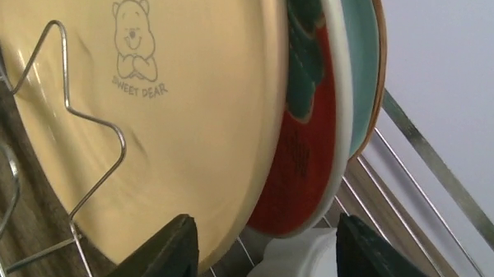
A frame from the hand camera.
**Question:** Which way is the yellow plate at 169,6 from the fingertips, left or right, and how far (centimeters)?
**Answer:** left: 4

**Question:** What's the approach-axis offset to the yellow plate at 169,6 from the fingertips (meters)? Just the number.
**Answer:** 0.06

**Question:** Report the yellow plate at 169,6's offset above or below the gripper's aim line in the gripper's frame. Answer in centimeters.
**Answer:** up: 6

